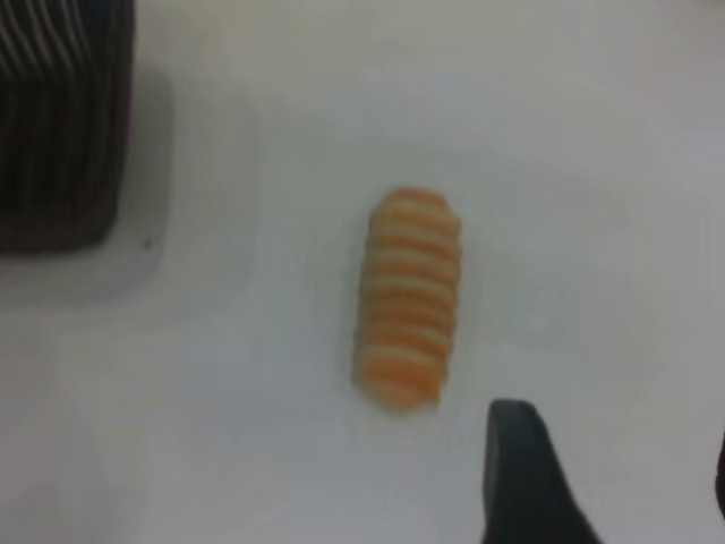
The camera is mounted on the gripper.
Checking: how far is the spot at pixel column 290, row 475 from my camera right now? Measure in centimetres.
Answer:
40.9
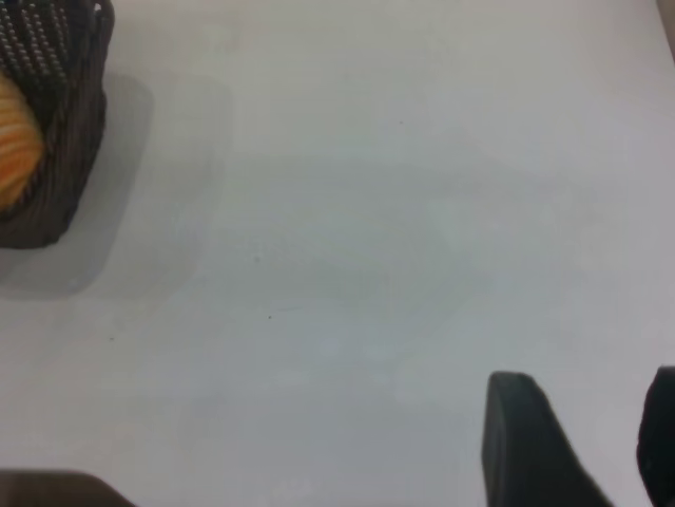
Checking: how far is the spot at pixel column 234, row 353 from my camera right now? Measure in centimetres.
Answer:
43.0
